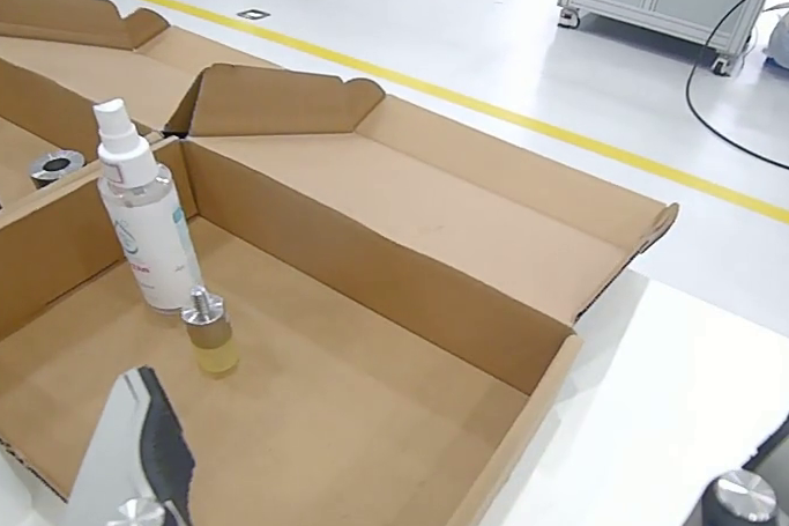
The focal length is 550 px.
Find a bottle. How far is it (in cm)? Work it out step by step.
Position in the image: (138, 187)
Endpoints: (109, 218), (176, 193)
Span in pixels = sqrt((176 - 109)**2 + (218 - 193)**2) = 72 px
Physical span ~ 4.1 cm
Depth = focal length * physical span / span in pixels = 550 * 4.1 / 72 = 31.3 cm
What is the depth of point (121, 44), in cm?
64.6
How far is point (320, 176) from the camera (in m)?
0.413
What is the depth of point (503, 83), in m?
2.215
